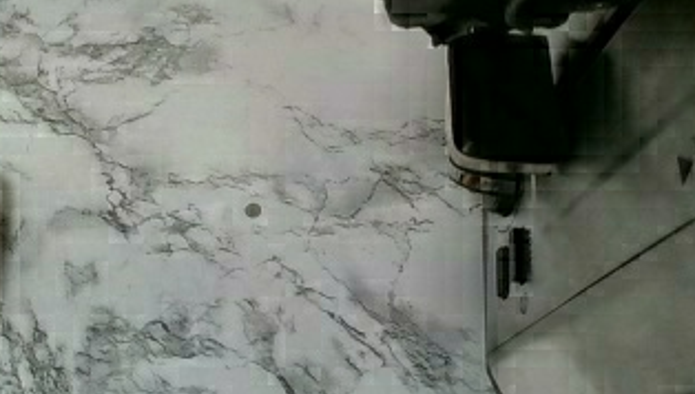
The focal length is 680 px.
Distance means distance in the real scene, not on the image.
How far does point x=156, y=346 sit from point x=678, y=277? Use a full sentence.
Point x=678, y=277 and point x=156, y=346 sit about 6.8 in from each other.
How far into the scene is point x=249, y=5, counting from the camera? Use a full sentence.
The distance from the camera to point x=249, y=5 is 11.8 in.
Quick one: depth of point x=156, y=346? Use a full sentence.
The range from the camera to point x=156, y=346 is 9.3 in.
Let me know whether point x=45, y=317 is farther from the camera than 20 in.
no
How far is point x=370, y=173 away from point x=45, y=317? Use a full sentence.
The actual distance between point x=370, y=173 and point x=45, y=317 is close to 5.1 in.
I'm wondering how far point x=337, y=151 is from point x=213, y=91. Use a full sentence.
The real-world distance between point x=213, y=91 and point x=337, y=151 is approximately 2.3 in.
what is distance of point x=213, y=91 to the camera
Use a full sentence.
Looking through the camera, point x=213, y=91 is about 11.0 in away.
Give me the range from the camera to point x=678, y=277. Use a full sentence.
Point x=678, y=277 lies at roughly 4.8 in from the camera.
